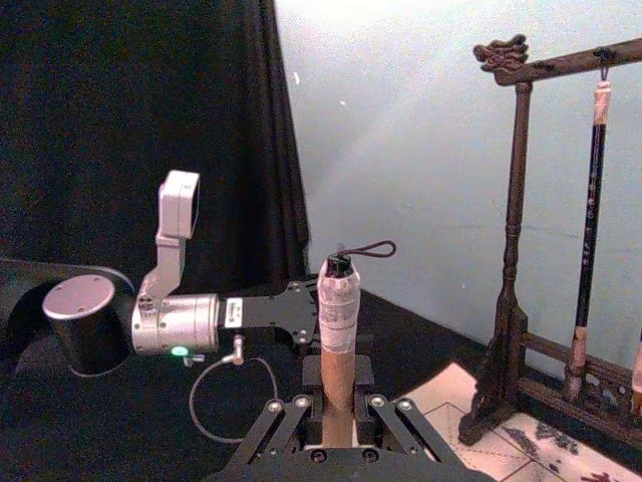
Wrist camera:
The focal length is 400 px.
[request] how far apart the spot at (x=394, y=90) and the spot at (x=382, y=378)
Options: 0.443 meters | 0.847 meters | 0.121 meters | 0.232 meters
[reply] 0.443 meters
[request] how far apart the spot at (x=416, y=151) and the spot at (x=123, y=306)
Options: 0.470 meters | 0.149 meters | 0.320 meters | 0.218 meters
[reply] 0.470 meters
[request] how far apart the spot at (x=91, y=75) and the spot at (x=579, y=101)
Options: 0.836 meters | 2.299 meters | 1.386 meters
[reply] 0.836 meters
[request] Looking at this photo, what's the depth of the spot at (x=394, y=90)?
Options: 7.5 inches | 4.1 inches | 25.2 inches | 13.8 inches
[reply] 25.2 inches
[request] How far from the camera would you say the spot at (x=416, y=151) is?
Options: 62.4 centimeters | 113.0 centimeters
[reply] 62.4 centimeters
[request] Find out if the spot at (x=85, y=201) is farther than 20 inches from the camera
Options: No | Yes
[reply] Yes
